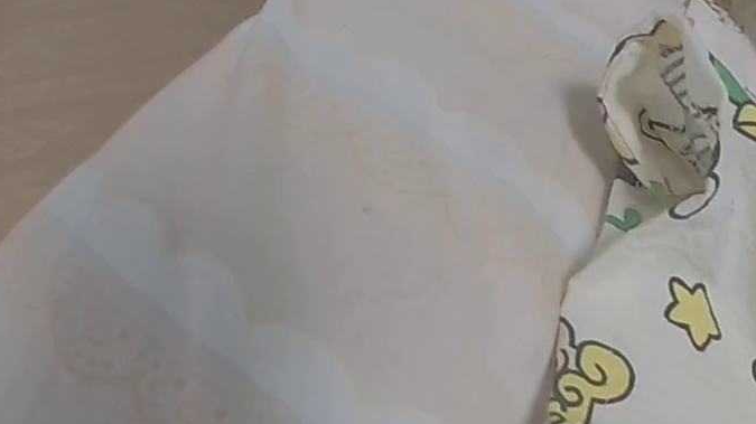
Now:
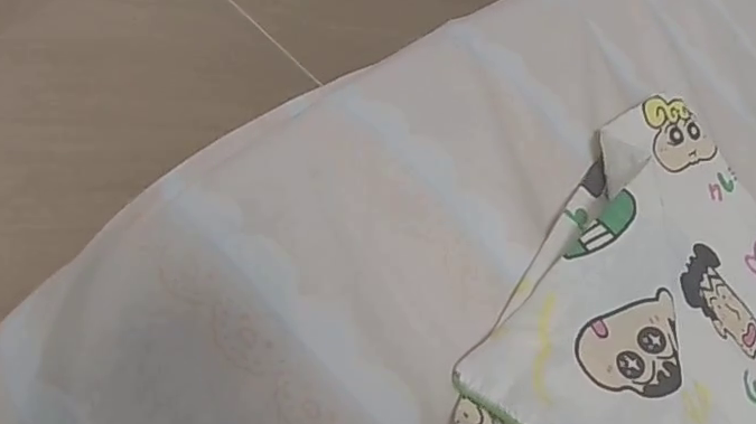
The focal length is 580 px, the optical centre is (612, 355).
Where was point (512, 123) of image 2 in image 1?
out of view
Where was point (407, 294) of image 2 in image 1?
out of view
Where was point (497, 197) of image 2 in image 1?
out of view
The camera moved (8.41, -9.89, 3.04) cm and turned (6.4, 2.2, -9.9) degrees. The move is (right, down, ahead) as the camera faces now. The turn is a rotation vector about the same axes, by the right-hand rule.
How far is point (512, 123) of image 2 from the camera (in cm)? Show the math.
Same point in image 1: out of view, so can't triangulate
Depth by eye ≈ 24.7 cm
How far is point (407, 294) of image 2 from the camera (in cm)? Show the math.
Same point in image 1: out of view, so can't triangulate
Depth by eye ≈ 19.4 cm
